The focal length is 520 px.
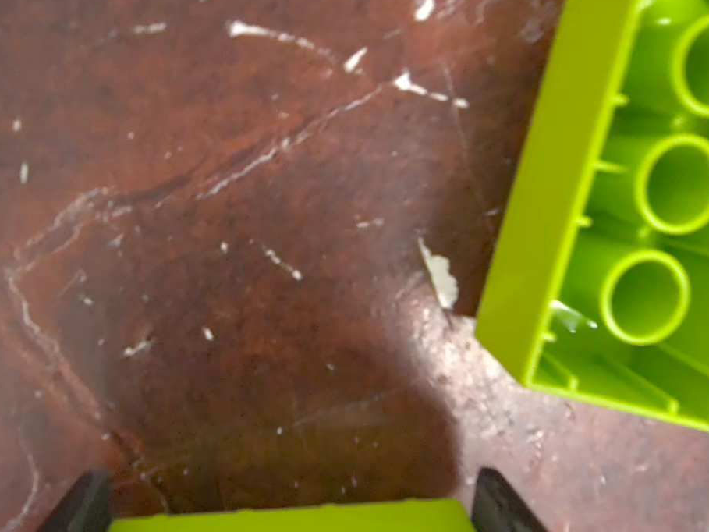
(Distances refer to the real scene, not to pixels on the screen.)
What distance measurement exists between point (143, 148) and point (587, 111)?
0.228 ft

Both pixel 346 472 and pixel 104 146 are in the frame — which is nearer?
pixel 104 146

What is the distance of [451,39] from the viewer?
0.297 ft

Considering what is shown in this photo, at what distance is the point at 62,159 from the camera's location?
0.275ft

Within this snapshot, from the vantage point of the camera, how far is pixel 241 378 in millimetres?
98

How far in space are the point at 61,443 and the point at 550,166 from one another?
9.6 cm

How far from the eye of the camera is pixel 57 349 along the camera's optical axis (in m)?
0.091

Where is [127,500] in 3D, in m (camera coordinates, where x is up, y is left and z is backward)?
(-0.041, 0.044, -0.100)

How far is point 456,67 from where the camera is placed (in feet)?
0.301

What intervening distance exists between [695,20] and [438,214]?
4.5cm

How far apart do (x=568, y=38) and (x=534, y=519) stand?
2.71 inches

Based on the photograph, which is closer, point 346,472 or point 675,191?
point 675,191

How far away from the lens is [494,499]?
0.300ft

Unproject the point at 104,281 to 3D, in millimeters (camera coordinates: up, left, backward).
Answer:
(-2, 45, -90)

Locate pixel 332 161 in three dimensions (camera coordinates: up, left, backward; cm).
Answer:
(1.8, 0.4, -9.2)

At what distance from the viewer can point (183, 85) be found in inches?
3.33

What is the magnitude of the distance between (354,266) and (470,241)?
0.022 metres

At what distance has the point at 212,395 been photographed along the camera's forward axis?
0.098 m

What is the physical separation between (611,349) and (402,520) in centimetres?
4.4

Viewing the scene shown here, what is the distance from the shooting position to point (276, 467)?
104 millimetres
